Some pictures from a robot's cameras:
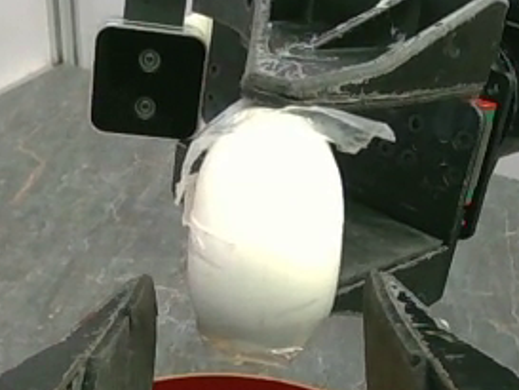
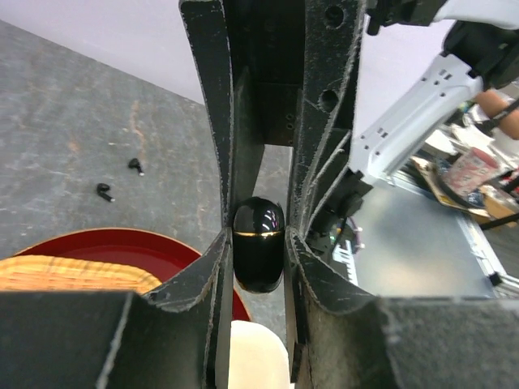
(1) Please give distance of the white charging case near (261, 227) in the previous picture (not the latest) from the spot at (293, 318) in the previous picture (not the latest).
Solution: About 1.5 centimetres.
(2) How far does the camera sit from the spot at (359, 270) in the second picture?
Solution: About 55.9 centimetres.
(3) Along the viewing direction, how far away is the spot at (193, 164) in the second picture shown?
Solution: About 56.7 centimetres.
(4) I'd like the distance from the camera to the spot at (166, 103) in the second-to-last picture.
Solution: About 27.5 centimetres.
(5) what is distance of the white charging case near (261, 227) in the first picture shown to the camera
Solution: About 11.3 centimetres.
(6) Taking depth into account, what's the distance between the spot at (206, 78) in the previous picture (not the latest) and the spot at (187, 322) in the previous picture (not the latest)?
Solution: About 31.4 centimetres.
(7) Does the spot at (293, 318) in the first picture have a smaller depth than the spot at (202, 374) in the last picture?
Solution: No.
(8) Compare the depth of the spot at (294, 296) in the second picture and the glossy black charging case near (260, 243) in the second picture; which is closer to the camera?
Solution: The spot at (294, 296) in the second picture.
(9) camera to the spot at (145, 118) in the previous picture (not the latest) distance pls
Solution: About 27.7 centimetres.
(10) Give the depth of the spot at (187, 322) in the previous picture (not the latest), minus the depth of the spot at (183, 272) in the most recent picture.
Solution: 45.5 centimetres.
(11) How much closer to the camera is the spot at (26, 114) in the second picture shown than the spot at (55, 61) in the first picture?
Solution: 49.6 centimetres.
